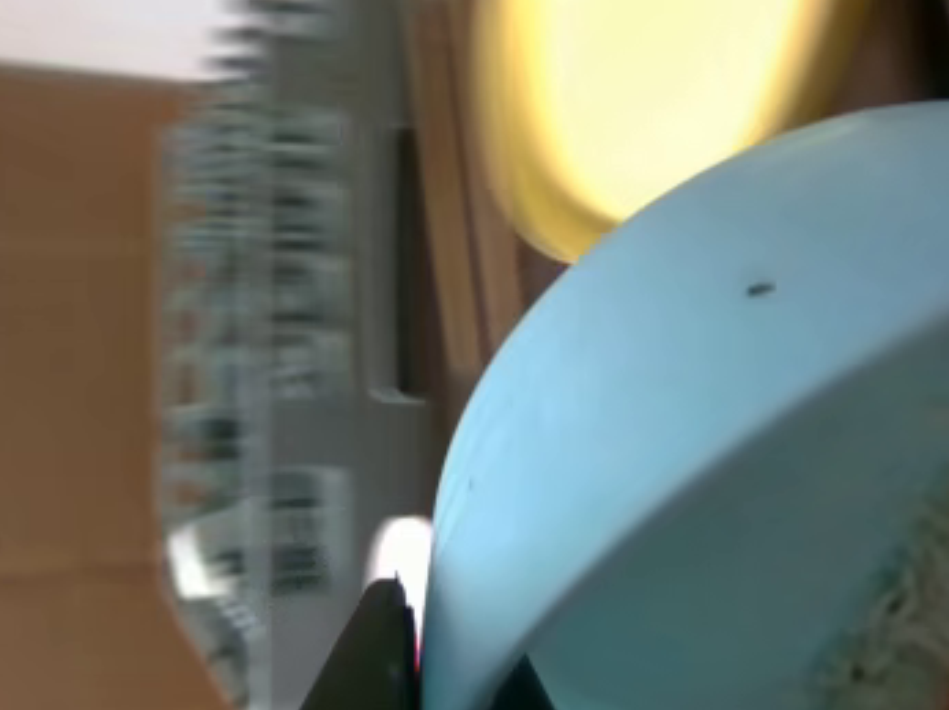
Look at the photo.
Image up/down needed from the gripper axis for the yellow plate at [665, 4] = up
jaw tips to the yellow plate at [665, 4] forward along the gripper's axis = 239 mm
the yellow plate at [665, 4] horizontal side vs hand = right
